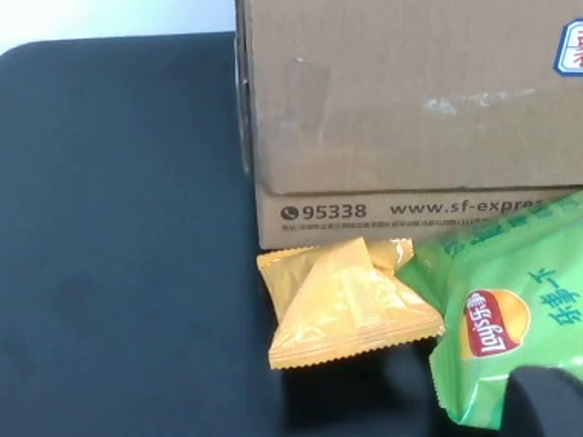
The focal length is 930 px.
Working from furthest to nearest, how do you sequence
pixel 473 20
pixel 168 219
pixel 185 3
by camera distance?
pixel 185 3 → pixel 168 219 → pixel 473 20

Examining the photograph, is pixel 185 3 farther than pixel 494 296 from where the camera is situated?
Yes

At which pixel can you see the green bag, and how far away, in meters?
(582,310), 0.345 meters

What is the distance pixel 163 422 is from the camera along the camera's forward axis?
0.373 metres

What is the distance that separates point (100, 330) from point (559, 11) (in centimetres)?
22.9

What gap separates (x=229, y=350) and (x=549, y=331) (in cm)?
13.2

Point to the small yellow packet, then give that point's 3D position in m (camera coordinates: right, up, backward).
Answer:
(345, 305), at (0.022, -0.036, -0.391)

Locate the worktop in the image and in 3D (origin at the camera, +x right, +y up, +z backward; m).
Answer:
(89, 325), at (-0.090, -0.048, -0.411)

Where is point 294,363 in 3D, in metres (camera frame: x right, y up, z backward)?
(0.001, -0.061, -0.391)

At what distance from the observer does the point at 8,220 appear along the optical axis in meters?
0.467

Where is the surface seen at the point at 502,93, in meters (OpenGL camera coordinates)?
(0.083, 0.050, -0.378)

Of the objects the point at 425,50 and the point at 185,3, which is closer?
the point at 425,50

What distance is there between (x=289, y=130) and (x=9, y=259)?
15.9 cm

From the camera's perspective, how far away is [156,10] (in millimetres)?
607

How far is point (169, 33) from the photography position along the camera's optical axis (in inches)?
24.31

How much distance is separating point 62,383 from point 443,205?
18.3 cm

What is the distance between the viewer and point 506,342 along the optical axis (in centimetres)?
34.7

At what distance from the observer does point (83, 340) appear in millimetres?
405

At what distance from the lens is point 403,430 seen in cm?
37.2

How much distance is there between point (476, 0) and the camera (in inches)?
13.83
